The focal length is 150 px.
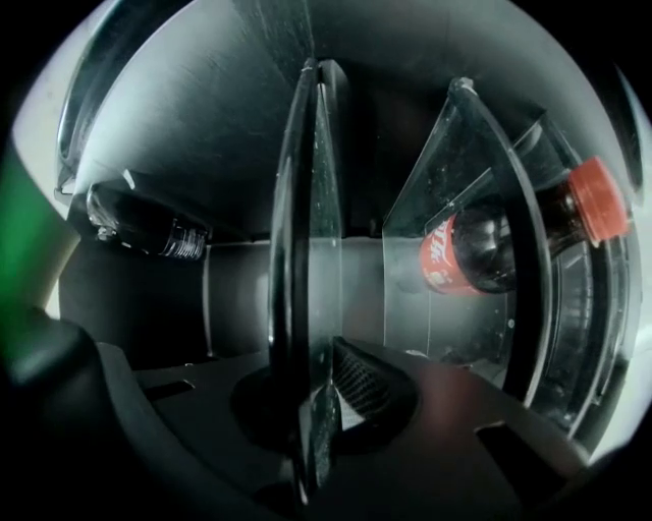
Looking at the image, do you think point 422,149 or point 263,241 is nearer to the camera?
point 422,149

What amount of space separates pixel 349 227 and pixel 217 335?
0.38 m

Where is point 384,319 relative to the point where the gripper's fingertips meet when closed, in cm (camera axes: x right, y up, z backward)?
(10.4, -4.7, -14.4)

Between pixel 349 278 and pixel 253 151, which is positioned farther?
pixel 349 278

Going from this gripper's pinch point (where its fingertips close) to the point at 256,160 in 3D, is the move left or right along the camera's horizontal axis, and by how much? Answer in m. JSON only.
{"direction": "left", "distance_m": 0.054}

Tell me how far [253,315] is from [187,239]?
19.4 cm

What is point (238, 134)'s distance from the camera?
0.265 feet

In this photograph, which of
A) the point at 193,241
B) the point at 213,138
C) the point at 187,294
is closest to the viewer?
the point at 213,138

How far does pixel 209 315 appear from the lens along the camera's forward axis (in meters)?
0.31

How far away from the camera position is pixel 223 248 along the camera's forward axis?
0.32 metres

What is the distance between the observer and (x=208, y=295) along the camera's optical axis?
313mm

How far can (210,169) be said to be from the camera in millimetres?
107

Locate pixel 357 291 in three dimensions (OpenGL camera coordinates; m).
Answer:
(0.050, -0.053, -0.269)

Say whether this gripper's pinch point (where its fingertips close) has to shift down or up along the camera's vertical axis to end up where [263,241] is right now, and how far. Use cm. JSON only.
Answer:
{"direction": "up", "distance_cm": 9.6}

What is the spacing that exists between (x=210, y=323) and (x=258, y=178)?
1.181 ft

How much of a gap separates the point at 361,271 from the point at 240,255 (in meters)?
0.26

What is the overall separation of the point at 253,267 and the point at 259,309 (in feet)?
0.30

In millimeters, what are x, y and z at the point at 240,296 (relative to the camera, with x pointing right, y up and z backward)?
(-191, -76, -305)

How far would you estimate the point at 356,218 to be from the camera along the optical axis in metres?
0.23

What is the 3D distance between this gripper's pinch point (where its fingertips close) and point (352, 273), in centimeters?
17.9

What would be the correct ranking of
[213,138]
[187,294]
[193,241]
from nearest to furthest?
[213,138]
[193,241]
[187,294]

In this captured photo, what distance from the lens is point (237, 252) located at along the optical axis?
1.040ft

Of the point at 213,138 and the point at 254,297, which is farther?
the point at 254,297

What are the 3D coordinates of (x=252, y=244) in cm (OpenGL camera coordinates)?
(-16.8, 3.7, -31.6)

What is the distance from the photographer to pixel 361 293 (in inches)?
10.50

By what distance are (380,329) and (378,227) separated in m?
0.18

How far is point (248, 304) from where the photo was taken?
0.30m
